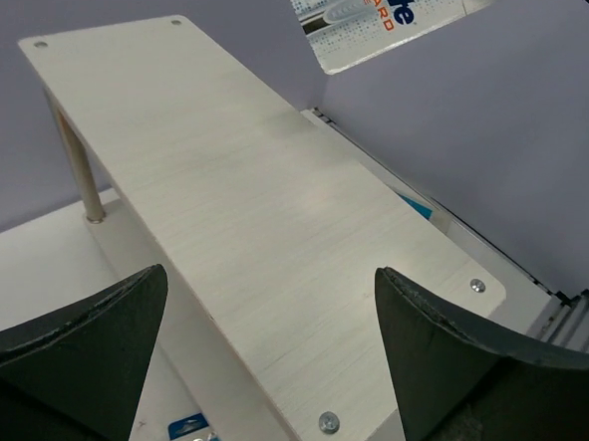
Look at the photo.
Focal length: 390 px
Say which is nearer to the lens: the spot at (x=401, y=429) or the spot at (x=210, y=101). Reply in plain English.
Should be the spot at (x=210, y=101).
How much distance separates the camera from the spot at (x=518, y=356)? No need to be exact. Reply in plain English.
Close to 7 cm.
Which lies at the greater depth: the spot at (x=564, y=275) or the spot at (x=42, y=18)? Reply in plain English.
The spot at (x=564, y=275) lies farther out.
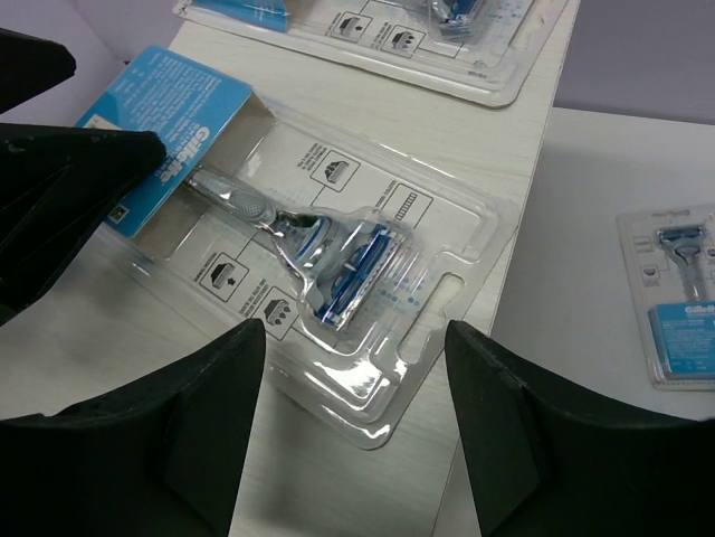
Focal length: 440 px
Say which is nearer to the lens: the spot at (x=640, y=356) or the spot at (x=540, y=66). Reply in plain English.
Should be the spot at (x=540, y=66).
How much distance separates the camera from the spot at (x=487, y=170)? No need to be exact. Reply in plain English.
Close to 17 cm.
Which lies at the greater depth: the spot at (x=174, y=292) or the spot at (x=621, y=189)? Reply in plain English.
The spot at (x=621, y=189) lies farther out.
